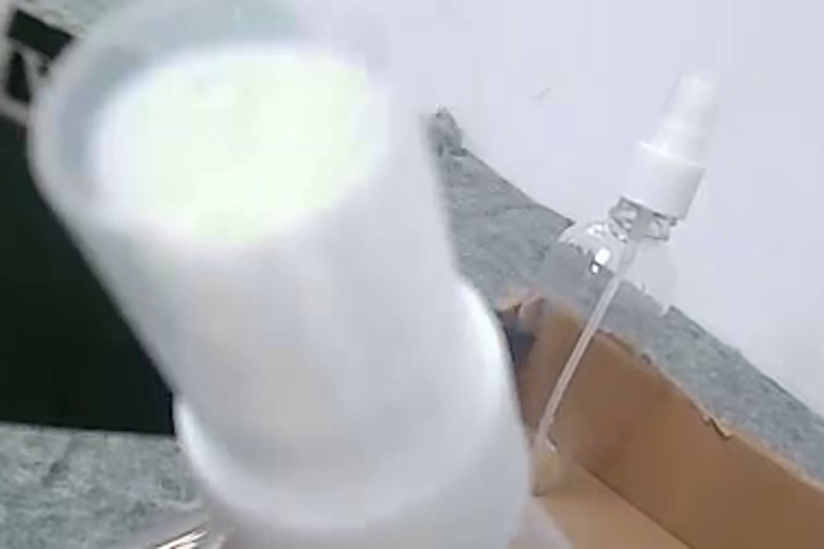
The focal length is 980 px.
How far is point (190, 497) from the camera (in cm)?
29.9
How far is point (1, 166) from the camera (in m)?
0.067
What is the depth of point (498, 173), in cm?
57.6
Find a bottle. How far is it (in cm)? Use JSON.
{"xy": [607, 275], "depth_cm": 31.4}
